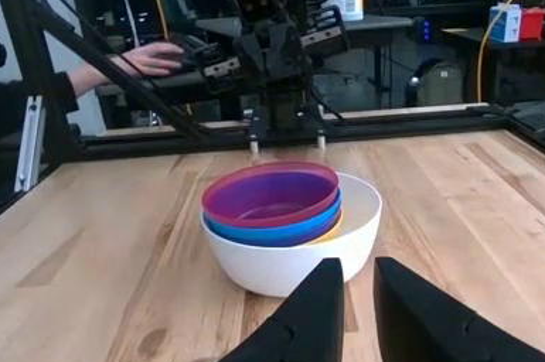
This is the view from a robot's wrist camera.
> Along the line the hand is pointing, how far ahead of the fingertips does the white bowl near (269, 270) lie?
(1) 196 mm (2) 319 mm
1
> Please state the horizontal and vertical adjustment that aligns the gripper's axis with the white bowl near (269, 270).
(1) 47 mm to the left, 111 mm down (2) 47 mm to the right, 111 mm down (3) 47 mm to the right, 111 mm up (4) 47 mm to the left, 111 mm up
1
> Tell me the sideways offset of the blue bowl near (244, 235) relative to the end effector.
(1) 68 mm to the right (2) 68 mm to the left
2
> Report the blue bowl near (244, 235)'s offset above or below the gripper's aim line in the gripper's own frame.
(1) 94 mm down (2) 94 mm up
1
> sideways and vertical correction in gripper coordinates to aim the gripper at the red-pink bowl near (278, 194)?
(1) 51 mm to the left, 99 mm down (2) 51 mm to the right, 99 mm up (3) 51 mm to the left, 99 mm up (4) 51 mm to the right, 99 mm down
1
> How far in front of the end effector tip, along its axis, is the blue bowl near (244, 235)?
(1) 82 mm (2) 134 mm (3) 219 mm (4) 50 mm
3
